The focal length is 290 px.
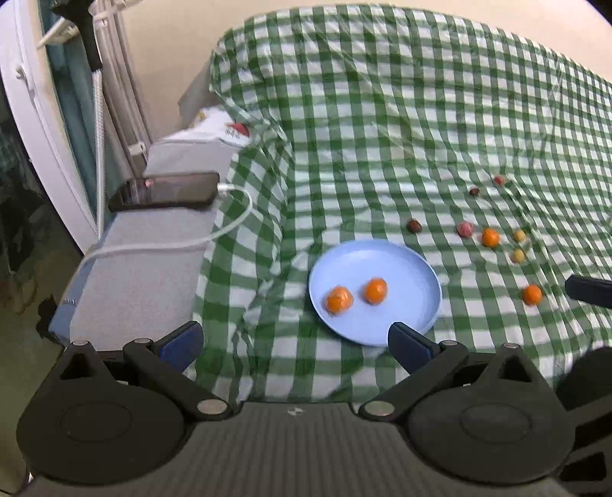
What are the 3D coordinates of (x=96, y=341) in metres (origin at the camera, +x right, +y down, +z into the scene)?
(-0.183, 0.080, 0.204)

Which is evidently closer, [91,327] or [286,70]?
[91,327]

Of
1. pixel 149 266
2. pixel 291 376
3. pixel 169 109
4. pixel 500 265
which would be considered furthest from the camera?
pixel 169 109

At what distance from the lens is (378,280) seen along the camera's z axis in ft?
1.317

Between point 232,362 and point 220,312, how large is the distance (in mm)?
53

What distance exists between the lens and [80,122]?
59.1cm

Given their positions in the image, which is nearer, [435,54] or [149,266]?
[149,266]

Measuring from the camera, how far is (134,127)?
31.22 inches

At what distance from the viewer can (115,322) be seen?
22.6cm

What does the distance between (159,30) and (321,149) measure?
0.719 metres

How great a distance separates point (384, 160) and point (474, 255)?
0.335m

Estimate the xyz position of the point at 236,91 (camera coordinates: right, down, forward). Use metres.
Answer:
(-0.152, -0.409, 0.618)

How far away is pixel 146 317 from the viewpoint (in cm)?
24.2

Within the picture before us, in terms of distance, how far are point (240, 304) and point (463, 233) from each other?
0.443m

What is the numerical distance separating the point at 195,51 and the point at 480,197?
3.121 ft

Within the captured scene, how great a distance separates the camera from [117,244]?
0.972ft

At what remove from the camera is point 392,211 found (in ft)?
1.832

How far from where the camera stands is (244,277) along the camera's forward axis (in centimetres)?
34.9

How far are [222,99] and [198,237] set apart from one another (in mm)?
431

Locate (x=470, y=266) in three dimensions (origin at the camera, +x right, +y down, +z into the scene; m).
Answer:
(0.307, 0.021, 0.436)

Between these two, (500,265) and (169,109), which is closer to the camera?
(500,265)

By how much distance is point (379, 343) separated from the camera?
0.360 m

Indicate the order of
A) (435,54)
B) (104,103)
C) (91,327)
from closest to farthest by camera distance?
(91,327)
(435,54)
(104,103)
